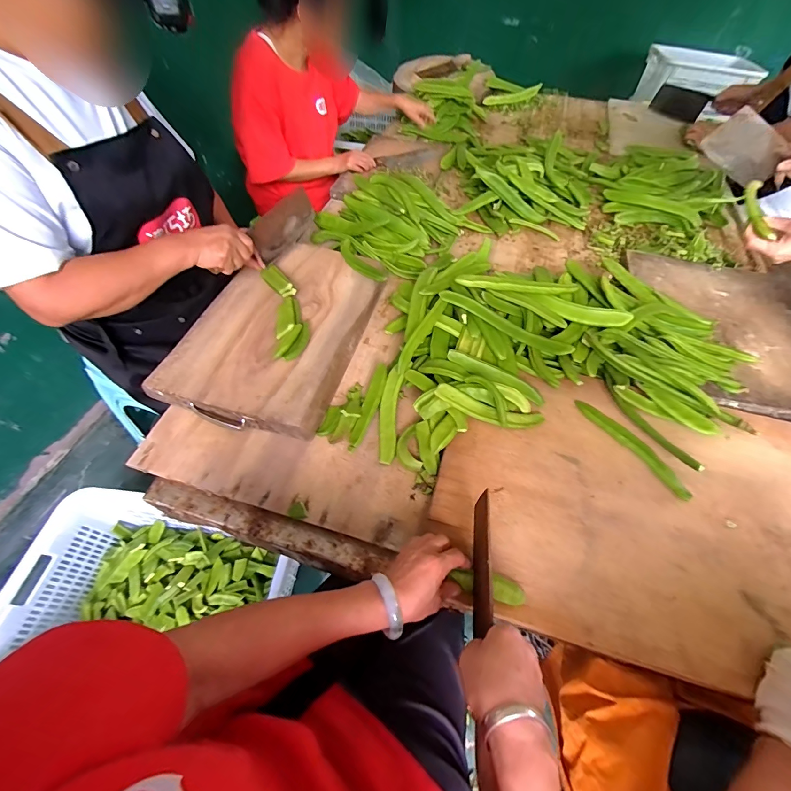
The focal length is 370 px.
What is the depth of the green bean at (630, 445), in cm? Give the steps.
Opposite edges: (578, 400), (691, 498)
Real span: about 24.0 cm
Span in pixels = sqrt((691 - 578)^2 + (498 - 400)^2) = 150 px
Depth = focal length * real span / span in pixels = 370 * 24.0 / 150 = 59.2 cm
